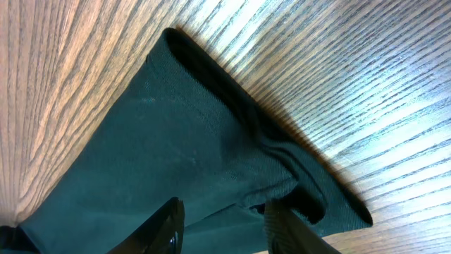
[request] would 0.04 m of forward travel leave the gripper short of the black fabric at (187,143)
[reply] Yep.
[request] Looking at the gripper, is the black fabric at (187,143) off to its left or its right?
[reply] The black fabric at (187,143)? left.
